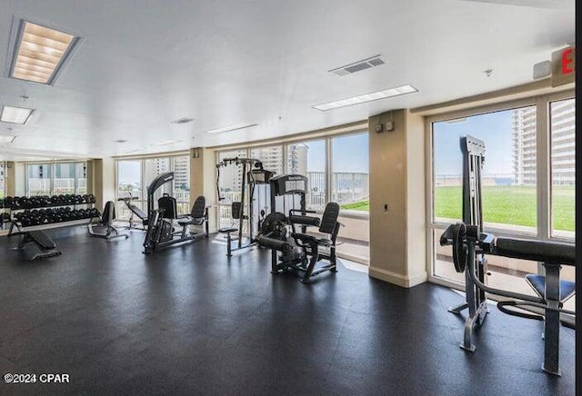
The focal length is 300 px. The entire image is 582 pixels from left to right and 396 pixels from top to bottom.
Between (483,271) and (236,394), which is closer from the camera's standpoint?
(236,394)

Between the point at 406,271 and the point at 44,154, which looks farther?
the point at 44,154

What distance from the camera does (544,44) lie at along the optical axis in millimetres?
2141

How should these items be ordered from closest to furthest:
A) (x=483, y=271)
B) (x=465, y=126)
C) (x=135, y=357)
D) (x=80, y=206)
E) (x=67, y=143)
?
(x=135, y=357) < (x=483, y=271) < (x=465, y=126) < (x=67, y=143) < (x=80, y=206)

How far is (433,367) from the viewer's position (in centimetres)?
231

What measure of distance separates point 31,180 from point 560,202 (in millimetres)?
14981

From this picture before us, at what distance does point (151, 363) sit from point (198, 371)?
40 centimetres

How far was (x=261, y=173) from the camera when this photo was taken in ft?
19.5

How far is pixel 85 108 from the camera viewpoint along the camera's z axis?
156 inches

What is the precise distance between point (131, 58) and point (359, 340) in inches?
121

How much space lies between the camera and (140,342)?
2633 mm

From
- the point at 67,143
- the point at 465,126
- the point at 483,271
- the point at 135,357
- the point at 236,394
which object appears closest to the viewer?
the point at 236,394

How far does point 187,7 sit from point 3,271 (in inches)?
221

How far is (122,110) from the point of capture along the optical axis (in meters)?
4.09

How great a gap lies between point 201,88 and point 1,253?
20.2 feet

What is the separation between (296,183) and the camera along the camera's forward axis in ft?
17.8

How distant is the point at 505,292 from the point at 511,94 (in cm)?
206

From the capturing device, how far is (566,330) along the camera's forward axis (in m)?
2.90

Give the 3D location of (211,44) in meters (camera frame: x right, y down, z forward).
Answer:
(-0.57, -1.11, 2.17)

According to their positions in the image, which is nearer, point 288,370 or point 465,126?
point 288,370

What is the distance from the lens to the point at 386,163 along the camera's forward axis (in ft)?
13.8

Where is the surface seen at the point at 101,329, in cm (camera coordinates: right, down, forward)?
(-182, 126, 287)

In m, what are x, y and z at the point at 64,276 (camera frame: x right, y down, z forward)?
(-3.43, 1.19, 4.54)
